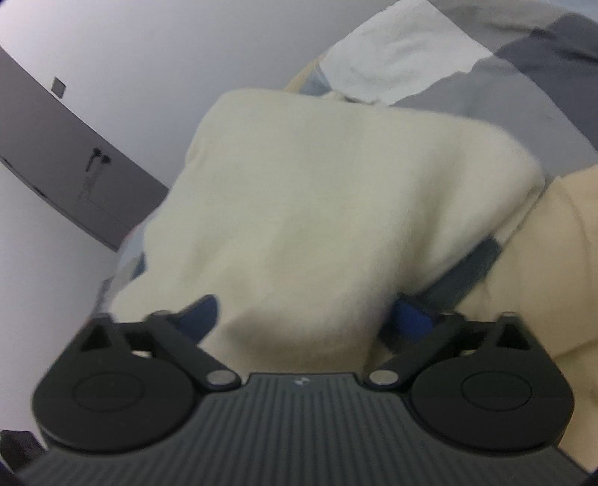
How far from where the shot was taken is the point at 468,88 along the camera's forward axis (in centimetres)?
21.3

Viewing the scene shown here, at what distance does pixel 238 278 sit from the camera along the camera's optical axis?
195 millimetres

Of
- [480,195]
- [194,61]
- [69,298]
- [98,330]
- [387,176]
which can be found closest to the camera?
[98,330]

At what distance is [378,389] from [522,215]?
0.427ft

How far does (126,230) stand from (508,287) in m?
1.931

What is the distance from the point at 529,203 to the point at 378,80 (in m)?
0.252

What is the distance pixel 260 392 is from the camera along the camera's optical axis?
2.07 inches

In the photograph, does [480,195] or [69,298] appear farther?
[69,298]

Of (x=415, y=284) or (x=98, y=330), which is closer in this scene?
(x=98, y=330)

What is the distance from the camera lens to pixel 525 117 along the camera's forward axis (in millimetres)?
160

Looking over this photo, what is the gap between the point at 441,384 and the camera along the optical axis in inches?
2.03

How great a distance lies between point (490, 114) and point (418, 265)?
0.162 metres

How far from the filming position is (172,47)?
0.781 metres

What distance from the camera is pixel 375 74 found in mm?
302

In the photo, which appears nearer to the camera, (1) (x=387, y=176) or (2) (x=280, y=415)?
(2) (x=280, y=415)

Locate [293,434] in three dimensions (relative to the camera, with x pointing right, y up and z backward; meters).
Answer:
(-0.002, -0.036, -0.042)

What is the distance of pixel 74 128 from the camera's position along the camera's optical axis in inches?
38.47

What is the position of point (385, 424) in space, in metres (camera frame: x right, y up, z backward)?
(0.015, -0.036, -0.043)

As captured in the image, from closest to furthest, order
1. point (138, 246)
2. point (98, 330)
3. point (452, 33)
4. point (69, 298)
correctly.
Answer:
point (98, 330)
point (452, 33)
point (138, 246)
point (69, 298)

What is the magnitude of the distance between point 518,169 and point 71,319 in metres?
2.043

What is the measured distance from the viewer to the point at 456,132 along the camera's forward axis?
15.2 cm

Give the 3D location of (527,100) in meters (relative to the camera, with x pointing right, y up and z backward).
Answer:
(0.191, 0.115, -0.161)

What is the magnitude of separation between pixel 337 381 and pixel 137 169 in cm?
148.1
